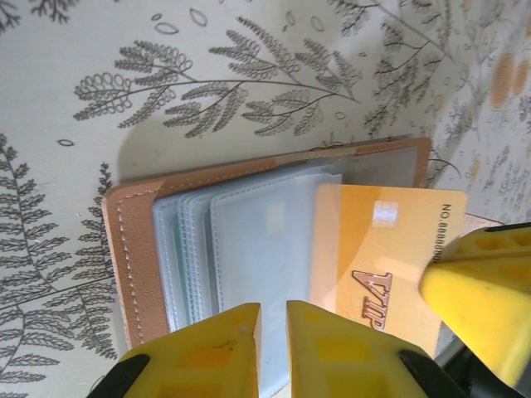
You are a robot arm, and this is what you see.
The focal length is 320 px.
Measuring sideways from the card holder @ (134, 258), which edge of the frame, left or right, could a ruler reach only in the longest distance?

Right

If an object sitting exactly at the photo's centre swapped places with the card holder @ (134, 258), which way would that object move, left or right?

Left

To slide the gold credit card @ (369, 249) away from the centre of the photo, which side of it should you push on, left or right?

Left

